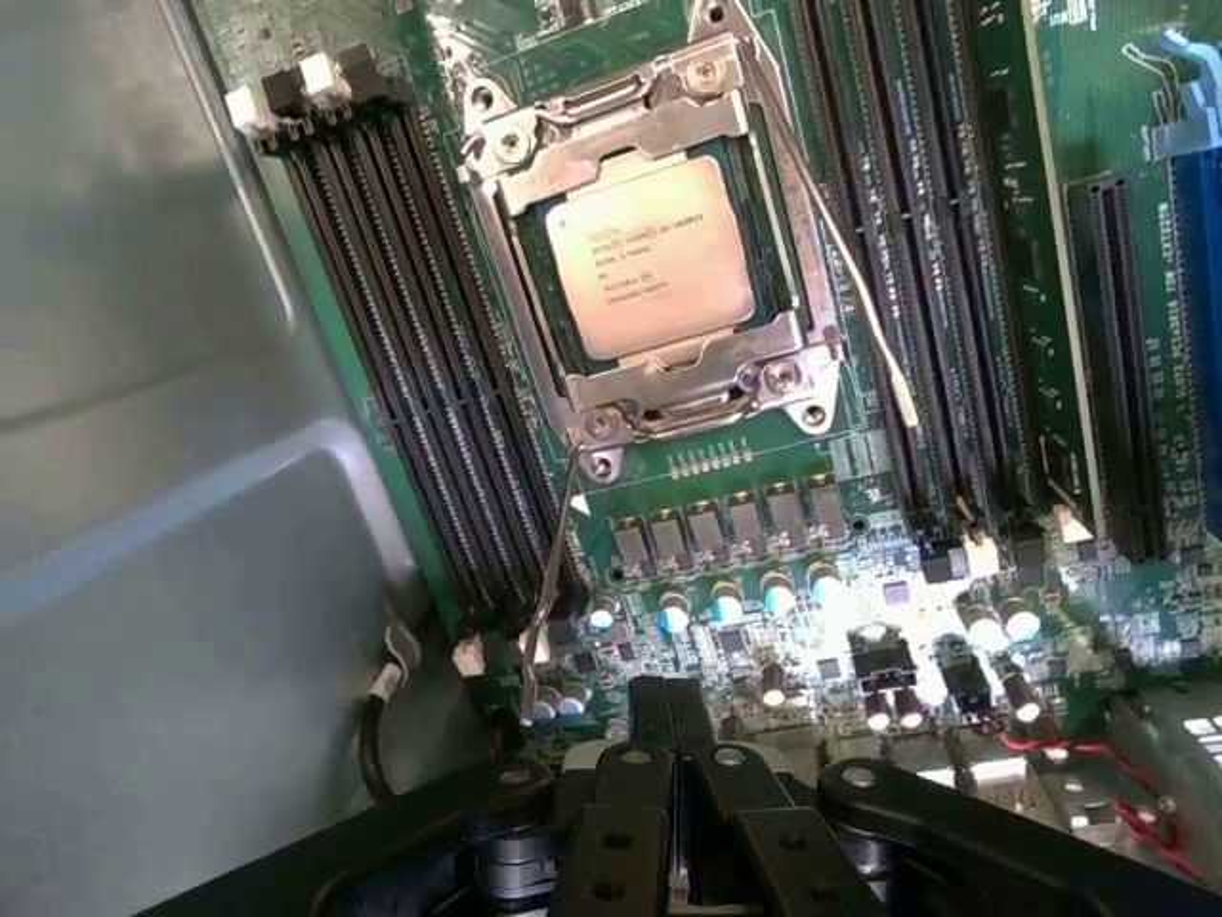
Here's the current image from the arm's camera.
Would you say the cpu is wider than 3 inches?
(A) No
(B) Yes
(A)
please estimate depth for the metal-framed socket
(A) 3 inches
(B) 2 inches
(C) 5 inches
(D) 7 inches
(D)
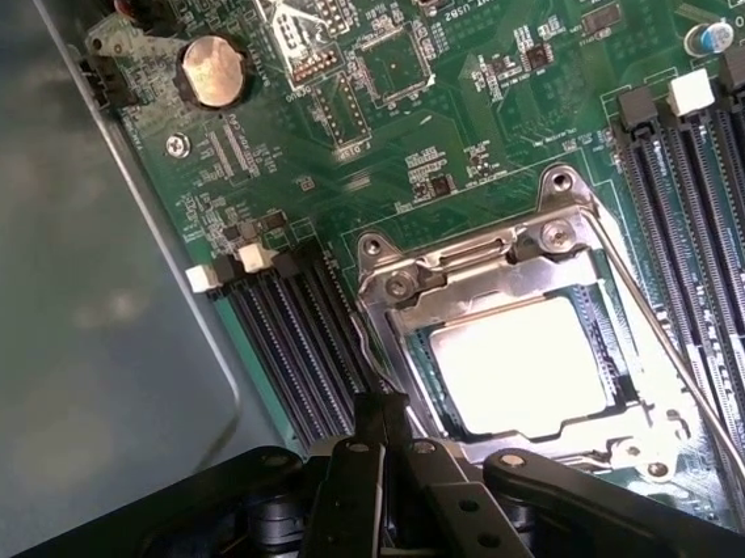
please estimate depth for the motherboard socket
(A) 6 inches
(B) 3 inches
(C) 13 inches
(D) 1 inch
(A)
